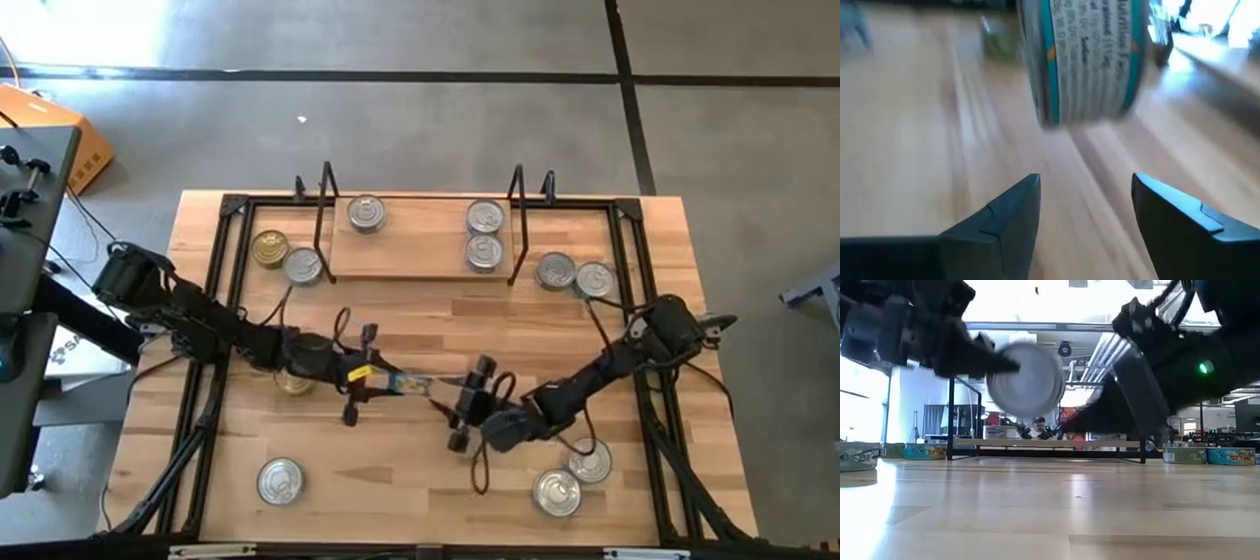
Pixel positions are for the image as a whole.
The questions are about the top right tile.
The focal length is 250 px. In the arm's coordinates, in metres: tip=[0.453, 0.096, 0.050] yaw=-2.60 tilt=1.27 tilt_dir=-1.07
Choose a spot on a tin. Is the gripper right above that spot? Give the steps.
Tin: at (1084, 62)
Where the gripper would land: (1068, 250)
Gap right in the image ≈ -0.012 m (as if seen from straight overhead; perspective puts the point's pixel right of the landing spot)
Gap up in the image ≈ 0.007 m
Image right, in the arm's axes = (cos(yaw), sin(yaw)) = (cos(-2.60), sin(-2.60)) = (-0.857, -0.516)
Image up, in the arm's axes = (-sin(yaw), cos(yaw)) = (0.516, -0.857)
Move = gap right × image right + gap up × image up = -0.012 × (-0.857, -0.516) + 0.007 × (0.516, -0.857) = (0.014, 0.000) m
Target = tip + move = (0.453, 0.096) + (0.014, 0.000) = (0.467, 0.096) m
Length of the move = √(0.014² + 0.000²) = 0.014 m
Lined up (within 0.02 m)? 0.014 < 0.02, so yes
